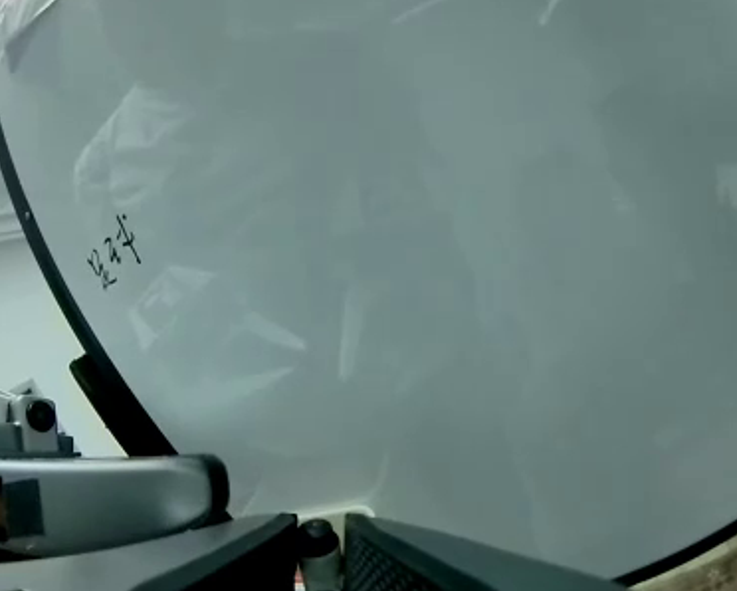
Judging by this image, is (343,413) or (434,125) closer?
(434,125)

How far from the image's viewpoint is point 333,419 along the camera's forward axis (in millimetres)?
128

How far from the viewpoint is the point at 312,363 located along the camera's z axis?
0.12 m

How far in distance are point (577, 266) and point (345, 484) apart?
142 mm

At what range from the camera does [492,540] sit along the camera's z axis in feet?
0.41

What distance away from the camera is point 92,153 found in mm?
124

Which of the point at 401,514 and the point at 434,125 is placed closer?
the point at 434,125

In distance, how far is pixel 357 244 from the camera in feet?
0.37

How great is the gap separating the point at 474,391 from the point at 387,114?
0.350ft

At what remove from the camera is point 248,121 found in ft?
0.36

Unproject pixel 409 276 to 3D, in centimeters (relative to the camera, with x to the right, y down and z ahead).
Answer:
(1.5, -0.7, 11.1)

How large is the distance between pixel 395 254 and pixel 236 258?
6.5 centimetres

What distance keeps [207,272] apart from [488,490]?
0.17 metres

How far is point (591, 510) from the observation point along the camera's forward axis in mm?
112

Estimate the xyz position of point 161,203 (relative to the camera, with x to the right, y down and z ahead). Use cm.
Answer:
(-9.3, -4.7, 12.2)

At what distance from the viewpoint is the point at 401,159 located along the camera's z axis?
104mm

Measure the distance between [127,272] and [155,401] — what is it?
0.259 feet

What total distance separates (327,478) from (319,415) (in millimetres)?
41

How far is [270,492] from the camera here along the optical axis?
0.14m

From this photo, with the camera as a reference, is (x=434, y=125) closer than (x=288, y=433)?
Yes

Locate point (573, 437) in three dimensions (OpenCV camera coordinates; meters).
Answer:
(0.091, 0.055, 0.109)
